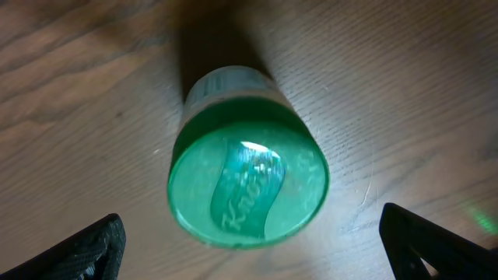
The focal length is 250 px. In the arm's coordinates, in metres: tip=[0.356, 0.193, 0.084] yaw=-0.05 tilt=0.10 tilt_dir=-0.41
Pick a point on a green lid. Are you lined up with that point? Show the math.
Green lid: at (248, 179)
Going straight down, the gripper lands at: (243, 211)
Offset right in the picture ≈ 0.001 m
Offset up in the picture ≈ 0.016 m
Picture right, in the arm's axes = (cos(yaw), sin(yaw)) = (cos(-0.05), sin(-0.05)) = (0.999, -0.050)
Picture up, in the arm's axes = (-sin(yaw), cos(yaw)) = (0.050, 0.999)
Move = offset right × picture right + offset up × picture up = 0.001 × (0.999, -0.050) + 0.016 × (0.050, 0.999) = (0.002, 0.016) m
New position = tip + move = (0.356, 0.193) + (0.002, 0.016) = (0.358, 0.209) m
Length of the move = √(0.002² + 0.016²) = 0.016 m
Lined up (within 0.02 m)? 0.016 < 0.02, so yes
